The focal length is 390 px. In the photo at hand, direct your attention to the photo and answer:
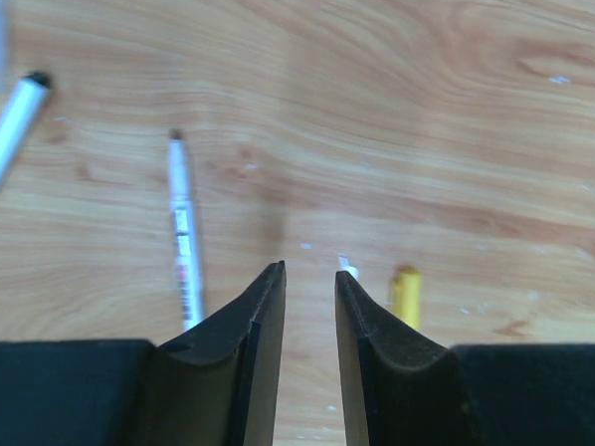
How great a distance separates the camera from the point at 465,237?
223 millimetres

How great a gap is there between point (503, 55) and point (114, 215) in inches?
8.73

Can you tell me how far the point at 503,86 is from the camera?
0.687 ft

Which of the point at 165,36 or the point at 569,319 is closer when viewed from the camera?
the point at 165,36

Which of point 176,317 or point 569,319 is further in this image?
point 569,319

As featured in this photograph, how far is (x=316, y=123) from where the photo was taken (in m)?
0.201

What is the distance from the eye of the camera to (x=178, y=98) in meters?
0.191

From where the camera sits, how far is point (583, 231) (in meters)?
0.232

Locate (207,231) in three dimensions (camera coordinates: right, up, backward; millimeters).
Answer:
(-47, -4, -204)

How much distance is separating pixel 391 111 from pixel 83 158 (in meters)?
0.157

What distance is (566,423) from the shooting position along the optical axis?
30 millimetres

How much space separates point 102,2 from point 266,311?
168 mm

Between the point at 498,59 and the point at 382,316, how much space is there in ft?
0.591

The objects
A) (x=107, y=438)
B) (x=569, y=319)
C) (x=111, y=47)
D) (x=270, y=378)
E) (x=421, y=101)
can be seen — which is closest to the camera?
(x=107, y=438)

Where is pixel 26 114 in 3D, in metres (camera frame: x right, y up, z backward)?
(-0.122, 0.049, -0.178)

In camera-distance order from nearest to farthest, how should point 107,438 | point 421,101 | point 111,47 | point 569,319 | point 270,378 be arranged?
point 107,438, point 270,378, point 111,47, point 421,101, point 569,319

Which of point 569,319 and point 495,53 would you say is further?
point 569,319

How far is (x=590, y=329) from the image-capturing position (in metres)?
0.246

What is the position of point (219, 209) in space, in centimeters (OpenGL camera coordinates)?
(-4.0, 0.7, -20.3)

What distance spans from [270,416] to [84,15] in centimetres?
18.8

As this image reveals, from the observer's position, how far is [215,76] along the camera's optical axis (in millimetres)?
191

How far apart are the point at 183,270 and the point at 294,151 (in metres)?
0.083

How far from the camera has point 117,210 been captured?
0.197 m
